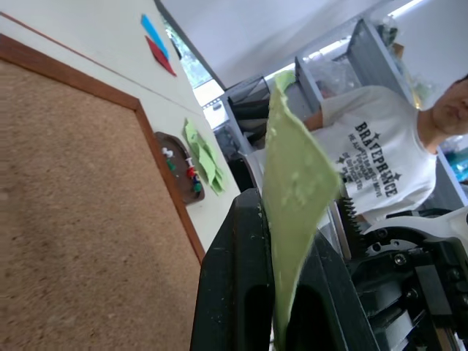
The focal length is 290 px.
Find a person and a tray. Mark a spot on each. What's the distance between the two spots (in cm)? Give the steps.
Person: at (380, 168), depth ≈ 97.9 cm
Tray: at (177, 142), depth ≈ 36.6 cm
Gap in the image plane ≈ 57.2 cm
Depth gap = 97.9 − 36.6 = 61.3 cm
Distance = √(gap in the image plane² + depth gap²) = √(57.2² + 61.3²) = 83.8 cm
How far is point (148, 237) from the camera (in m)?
0.217
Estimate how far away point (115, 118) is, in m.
0.251
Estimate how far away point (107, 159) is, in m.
0.213
